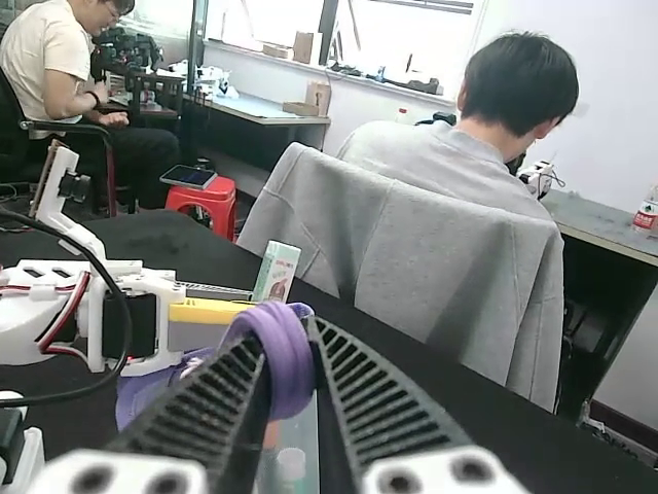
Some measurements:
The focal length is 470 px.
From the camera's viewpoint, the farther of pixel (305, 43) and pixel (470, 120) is pixel (305, 43).
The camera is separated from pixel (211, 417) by 9.2 cm.
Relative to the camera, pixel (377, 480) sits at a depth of 7.3 cm.
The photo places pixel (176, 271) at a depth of 72.3 cm.
